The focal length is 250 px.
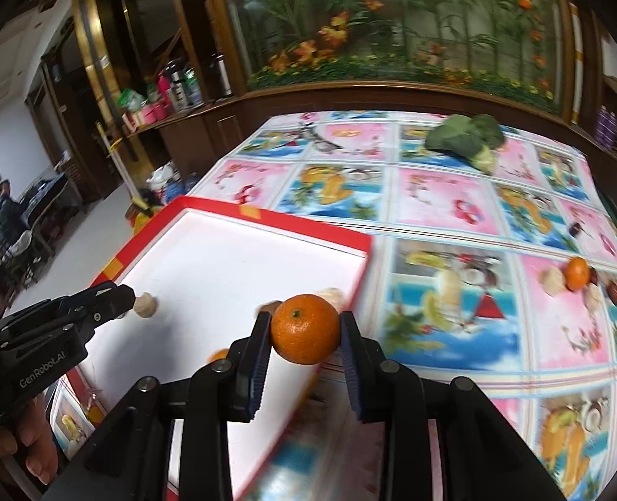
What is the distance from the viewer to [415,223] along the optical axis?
0.244 metres

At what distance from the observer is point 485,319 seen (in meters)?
0.159

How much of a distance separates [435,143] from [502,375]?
1.091 ft

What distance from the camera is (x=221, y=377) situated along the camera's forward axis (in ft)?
0.214

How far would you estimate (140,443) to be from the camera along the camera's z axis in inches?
1.46

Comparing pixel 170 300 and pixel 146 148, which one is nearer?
pixel 170 300

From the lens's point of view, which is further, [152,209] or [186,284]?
[152,209]

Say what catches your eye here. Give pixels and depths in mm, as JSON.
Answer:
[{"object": "orange", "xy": [305, 329], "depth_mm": 96}]

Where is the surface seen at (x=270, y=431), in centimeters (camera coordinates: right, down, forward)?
(-2.4, 11.4, 12.8)

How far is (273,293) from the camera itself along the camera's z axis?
20.3 centimetres

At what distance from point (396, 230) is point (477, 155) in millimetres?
202

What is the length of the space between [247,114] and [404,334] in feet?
4.513

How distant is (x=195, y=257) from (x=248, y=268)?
0.219 ft

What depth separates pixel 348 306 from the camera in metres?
0.172

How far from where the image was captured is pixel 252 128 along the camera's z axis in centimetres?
128.1

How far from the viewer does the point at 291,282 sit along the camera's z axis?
20.9cm

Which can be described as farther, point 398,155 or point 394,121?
point 394,121

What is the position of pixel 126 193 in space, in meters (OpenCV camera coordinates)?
(-2.124, -0.688, 2.347)
